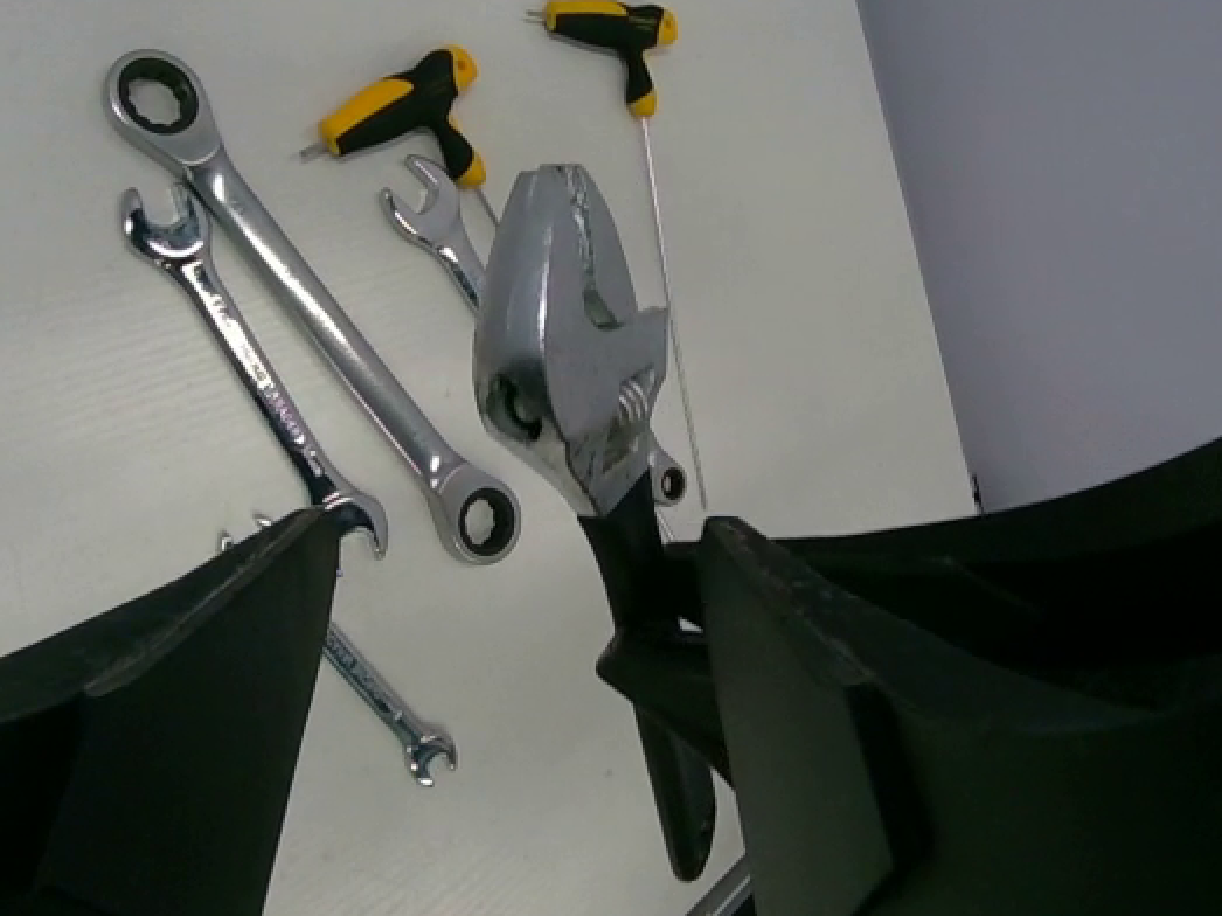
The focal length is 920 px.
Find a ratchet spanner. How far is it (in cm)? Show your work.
Pixel: (316, 300)
Edge pixels: (123, 56), (501, 558)
Size in pixels = √((501 - 123)² + (558 - 56)²) = 628 px
True size ≈ 22.9 cm
Distance from the camera = focal length · true size / size in pixels = 920 · 22.9 / 628 = 33.5 cm
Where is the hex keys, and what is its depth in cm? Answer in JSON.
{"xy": [400, 99], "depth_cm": 35.5}
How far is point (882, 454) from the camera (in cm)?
57.3
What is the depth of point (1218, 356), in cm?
56.1
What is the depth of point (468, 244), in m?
0.39
